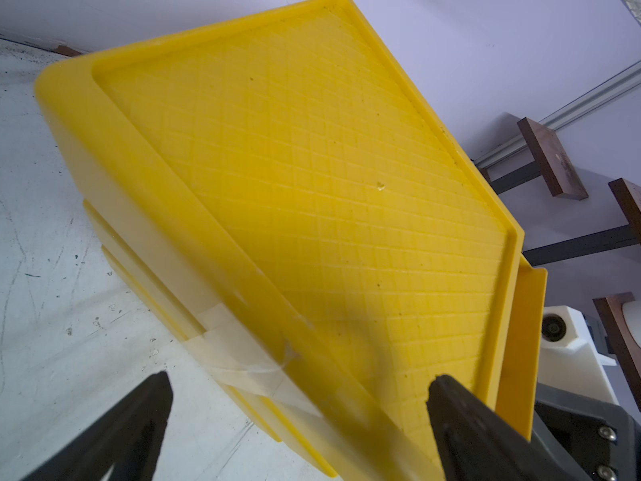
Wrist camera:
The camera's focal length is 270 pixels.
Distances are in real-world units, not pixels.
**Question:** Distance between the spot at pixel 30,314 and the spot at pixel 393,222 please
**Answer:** 29.3 centimeters.

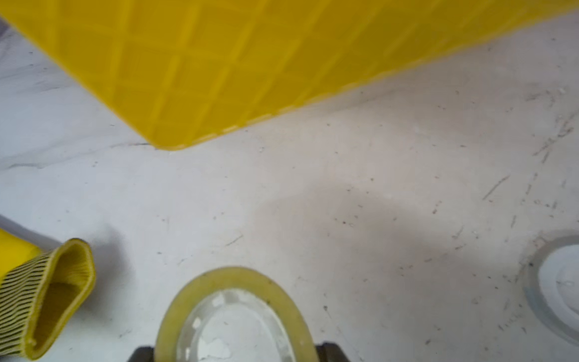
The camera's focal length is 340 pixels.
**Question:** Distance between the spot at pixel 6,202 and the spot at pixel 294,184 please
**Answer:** 28.1 centimeters.

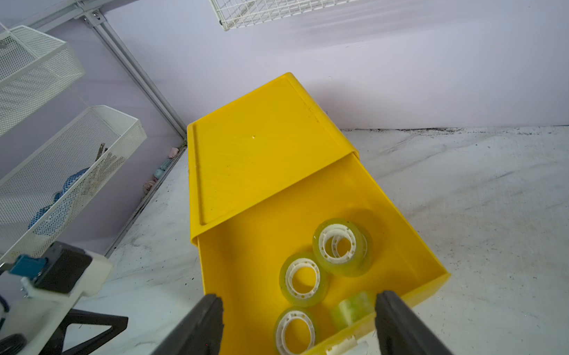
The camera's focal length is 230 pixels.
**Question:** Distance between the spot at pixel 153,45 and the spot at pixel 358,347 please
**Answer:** 74.2 centimeters.

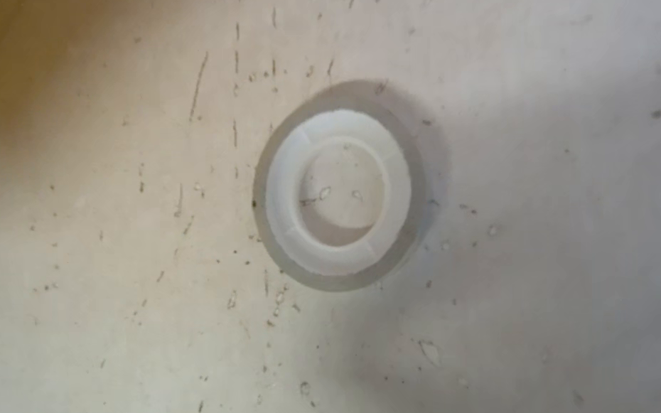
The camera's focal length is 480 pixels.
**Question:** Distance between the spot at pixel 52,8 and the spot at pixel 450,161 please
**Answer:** 14.9 centimeters.

